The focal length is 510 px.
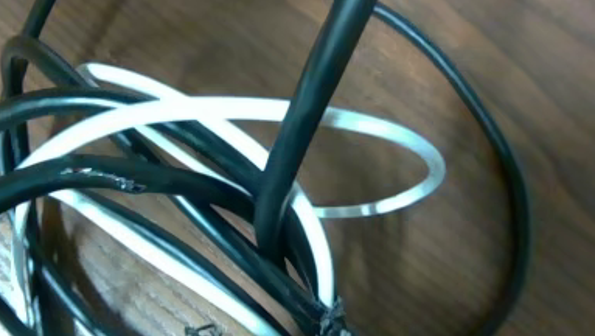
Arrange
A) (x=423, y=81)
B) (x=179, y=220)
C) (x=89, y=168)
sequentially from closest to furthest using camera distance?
(x=89, y=168), (x=179, y=220), (x=423, y=81)

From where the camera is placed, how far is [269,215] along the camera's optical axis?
90 millimetres

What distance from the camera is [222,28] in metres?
0.17

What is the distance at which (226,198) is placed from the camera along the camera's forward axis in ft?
0.30

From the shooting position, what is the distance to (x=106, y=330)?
5.30 inches

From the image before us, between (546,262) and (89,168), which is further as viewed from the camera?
(546,262)

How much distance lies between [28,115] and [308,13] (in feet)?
0.35

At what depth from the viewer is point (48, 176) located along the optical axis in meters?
0.07

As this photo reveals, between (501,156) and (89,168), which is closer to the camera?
(89,168)

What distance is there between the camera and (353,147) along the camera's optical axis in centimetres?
15.9

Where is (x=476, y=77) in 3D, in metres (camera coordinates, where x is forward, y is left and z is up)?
(0.169, -0.057, 0.029)

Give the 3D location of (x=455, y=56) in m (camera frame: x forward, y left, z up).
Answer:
(0.170, -0.051, 0.036)

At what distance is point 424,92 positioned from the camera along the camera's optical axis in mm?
166

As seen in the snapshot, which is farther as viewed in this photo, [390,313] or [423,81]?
[423,81]

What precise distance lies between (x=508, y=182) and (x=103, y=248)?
124 millimetres

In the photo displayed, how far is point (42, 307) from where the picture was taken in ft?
0.45

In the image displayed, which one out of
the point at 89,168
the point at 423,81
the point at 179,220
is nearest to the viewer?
the point at 89,168

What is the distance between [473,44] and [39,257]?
0.491ft

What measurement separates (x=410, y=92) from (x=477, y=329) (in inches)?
2.93

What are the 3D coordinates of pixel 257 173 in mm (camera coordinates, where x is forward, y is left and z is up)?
(95, 8, -1)

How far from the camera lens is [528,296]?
15.2 centimetres

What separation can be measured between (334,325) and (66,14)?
5.26 inches

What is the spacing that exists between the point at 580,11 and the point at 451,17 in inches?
1.73
